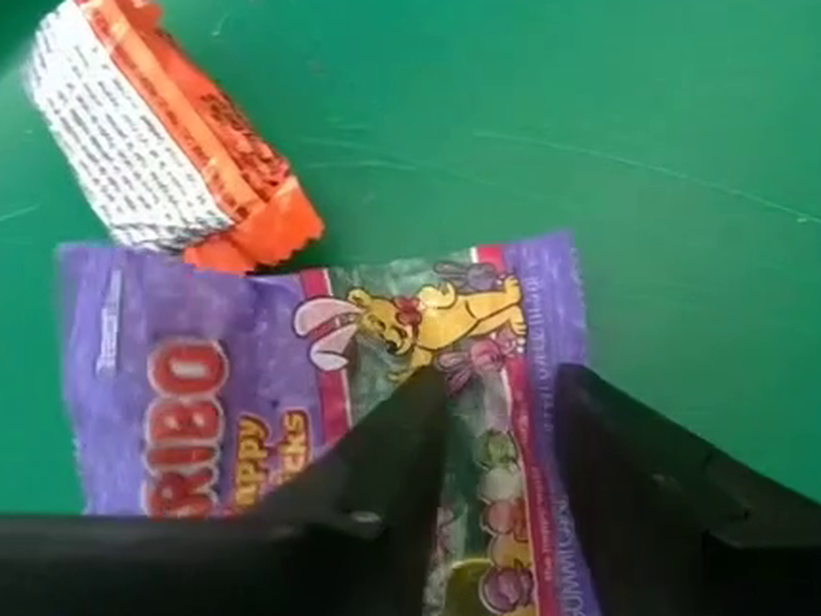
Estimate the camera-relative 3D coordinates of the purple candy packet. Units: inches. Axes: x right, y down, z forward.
(-0.6, 0.8, 4.0)
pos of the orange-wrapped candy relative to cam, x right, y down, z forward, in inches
(-1.7, -1.0, 3.8)
